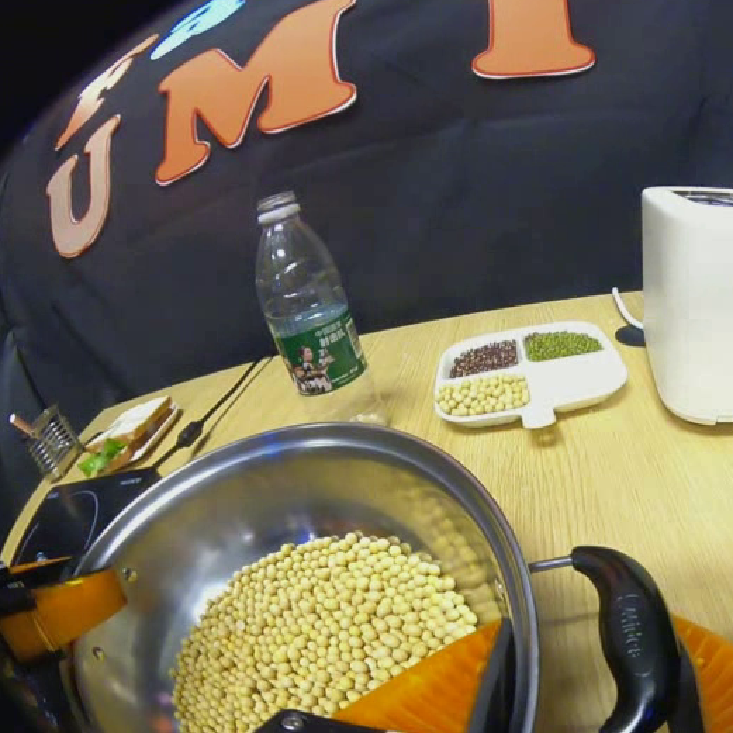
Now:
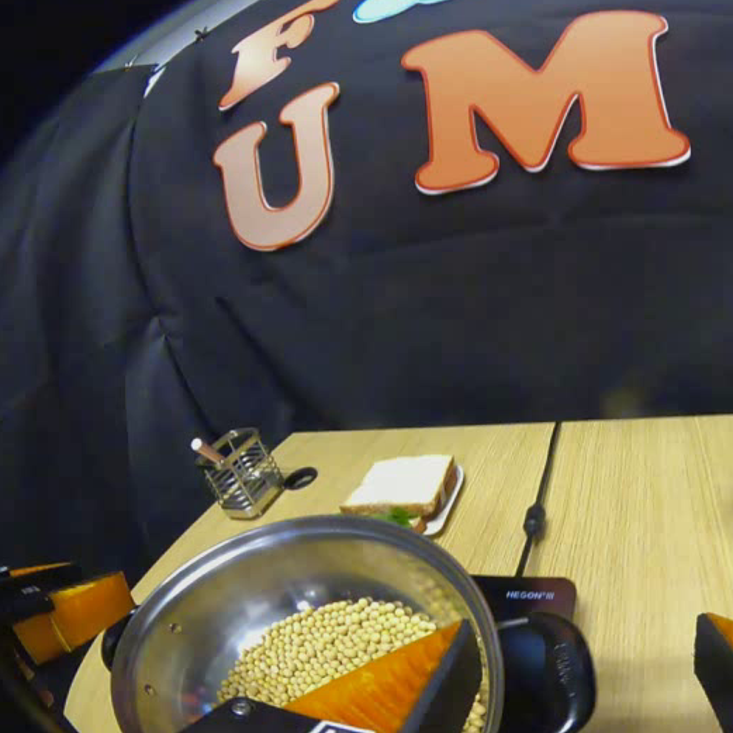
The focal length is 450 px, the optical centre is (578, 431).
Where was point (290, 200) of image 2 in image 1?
[85, 212]
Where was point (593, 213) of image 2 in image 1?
[279, 168]
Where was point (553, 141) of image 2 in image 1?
[247, 119]
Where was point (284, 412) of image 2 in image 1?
[109, 394]
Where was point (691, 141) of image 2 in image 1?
[358, 86]
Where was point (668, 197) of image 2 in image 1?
[345, 138]
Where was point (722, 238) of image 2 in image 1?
[392, 161]
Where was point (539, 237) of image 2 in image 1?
[243, 198]
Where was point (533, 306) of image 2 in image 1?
[245, 258]
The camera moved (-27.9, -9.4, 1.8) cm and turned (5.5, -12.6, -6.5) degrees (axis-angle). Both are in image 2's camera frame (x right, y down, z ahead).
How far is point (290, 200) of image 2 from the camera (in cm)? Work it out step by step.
Same point in image 1: (85, 212)
Lens distortion: too large to triangulate
Estimated depth ≈ 45.2 cm
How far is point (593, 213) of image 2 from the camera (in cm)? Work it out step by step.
Same point in image 1: (279, 168)
Lens distortion: too large to triangulate
Estimated depth ≈ 50.8 cm
